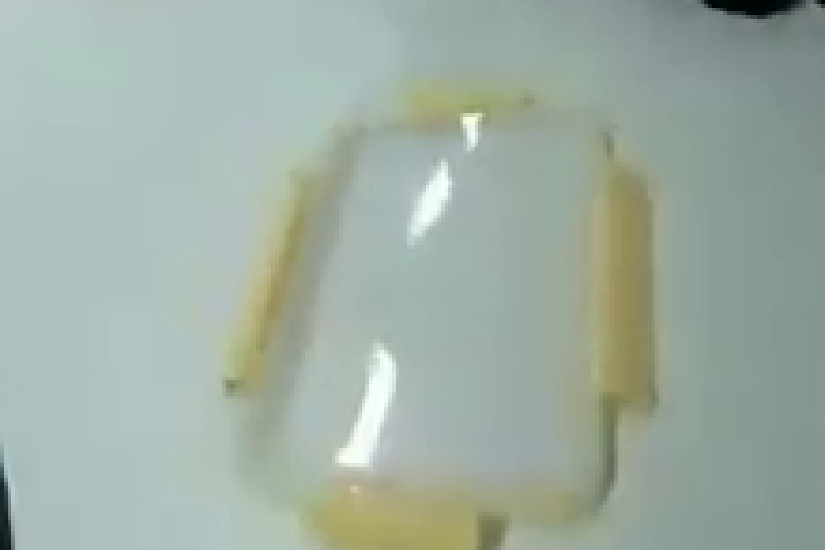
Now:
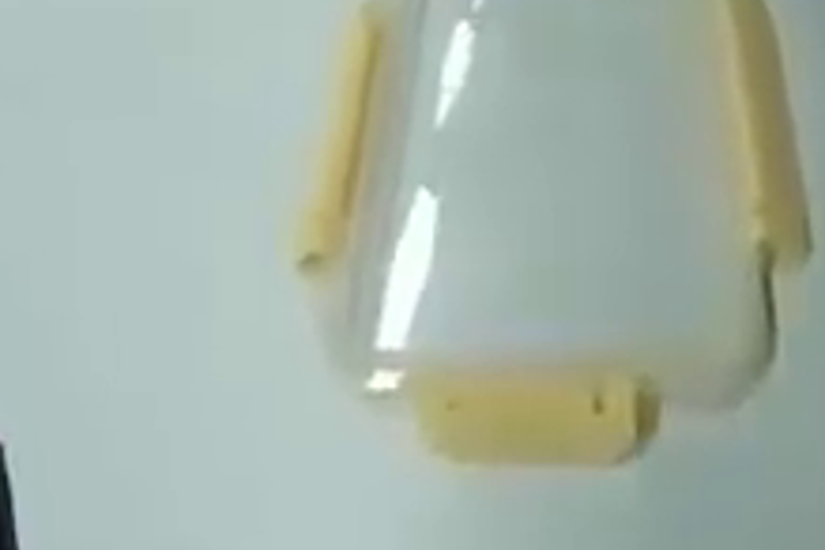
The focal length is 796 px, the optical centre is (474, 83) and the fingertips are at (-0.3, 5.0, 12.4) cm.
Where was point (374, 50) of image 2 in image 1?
[300, 209]
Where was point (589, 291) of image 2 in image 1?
[461, 426]
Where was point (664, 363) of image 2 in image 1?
[513, 490]
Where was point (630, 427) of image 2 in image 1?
[475, 541]
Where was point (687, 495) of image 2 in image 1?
out of view
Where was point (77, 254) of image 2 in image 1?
[40, 359]
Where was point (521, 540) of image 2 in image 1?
out of view
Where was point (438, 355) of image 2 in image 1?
[330, 471]
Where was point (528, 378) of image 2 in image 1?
[400, 494]
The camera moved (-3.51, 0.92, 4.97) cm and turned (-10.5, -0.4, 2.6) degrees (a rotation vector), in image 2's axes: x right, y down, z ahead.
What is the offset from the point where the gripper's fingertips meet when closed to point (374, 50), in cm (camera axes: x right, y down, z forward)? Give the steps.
Match in image 1: (300, 209)
Lens distortion: small
Without the rotation = (300, 209) rotated by (10.5, 0.4, -2.6) degrees = (311, 70)
Parallax in x = 311 - 374 = -63 px
Pixels from centre = 311 - 474 = -163 px
Depth = (focal length * move right - pixels from centre * move ahead) / parallax = (796 * (-3.51) - (-163) * 4.97) / (-63) = (-2793.96 - (-810.11)) / (-63) = -1983.85 / (-63) = 31.5 cm
Right of the camera = (x - centre x) * depth / focal length = (374 - 474) * 31.5 / 796 = -4.0 cm
Down from the camera = (y - centre y) * depth / focal length = (50 - 83) * 31.5 / 796 = -1.3 cm
Offset = (right, down, depth) - fingertips = (-4.0, -1.3, 31.5) - (-0.3, 5.0, 12.4) = (-3.7, -6.3, 19.1) cm
Between the fingers? no
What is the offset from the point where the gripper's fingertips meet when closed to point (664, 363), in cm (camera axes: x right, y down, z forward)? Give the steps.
Match in image 1: (513, 490)
Lens distortion: noticeable, but triangulation still works here
Without the rotation = (513, 490) rotated by (10.5, 0.4, -2.6) degrees = (530, 318)
Parallax in x = 530 - 664 = -134 px
Pixels from centre = 530 - 474 = 56 px
Depth = (focal length * move right - pixels from centre * move ahead) / parallax = (796 * (-3.51) - 56 * 4.97) / (-134) = (-2793.96 - 278.32) / (-134) = -3072.28 / (-134) = 22.9 cm
Right of the camera: about 5.8 cm
Down from the camera: about 8.6 cm
Offset = (right, down, depth) - fingertips = (5.8, 8.6, 22.9) - (-0.3, 5.0, 12.4) = (6.1, 3.6, 10.5) cm
Between the fingers? no
